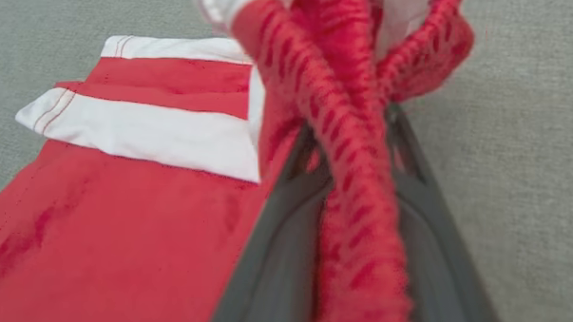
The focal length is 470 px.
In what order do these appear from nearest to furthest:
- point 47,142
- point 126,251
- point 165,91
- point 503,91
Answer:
point 503,91, point 126,251, point 165,91, point 47,142

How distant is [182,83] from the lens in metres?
0.257

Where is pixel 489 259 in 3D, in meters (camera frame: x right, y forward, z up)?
(0.073, 0.164, -0.036)

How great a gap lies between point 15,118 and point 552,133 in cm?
31.5

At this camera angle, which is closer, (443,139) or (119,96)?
(443,139)

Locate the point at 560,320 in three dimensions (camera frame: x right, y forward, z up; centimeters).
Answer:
(8.9, 14.8, -5.3)

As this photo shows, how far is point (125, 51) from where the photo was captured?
0.955 ft

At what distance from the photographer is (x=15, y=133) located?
314 millimetres

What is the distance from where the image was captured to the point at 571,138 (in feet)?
0.551

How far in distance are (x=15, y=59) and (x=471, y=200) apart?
34.0 centimetres

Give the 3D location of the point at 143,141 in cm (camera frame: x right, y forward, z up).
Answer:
(-7.0, 24.2, 1.1)

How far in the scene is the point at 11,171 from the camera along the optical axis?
11.67 inches

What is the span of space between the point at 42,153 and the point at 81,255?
0.270 ft

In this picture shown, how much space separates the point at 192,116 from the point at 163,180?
0.108 feet

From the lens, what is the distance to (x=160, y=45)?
281 millimetres

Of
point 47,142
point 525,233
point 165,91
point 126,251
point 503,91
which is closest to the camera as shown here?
point 525,233

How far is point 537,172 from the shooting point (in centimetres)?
16.8

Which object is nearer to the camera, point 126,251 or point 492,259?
point 492,259

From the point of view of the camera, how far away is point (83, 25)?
350mm

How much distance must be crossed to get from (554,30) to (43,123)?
278mm

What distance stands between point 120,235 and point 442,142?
5.88 inches

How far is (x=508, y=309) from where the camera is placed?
155 millimetres

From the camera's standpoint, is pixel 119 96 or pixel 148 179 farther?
pixel 119 96
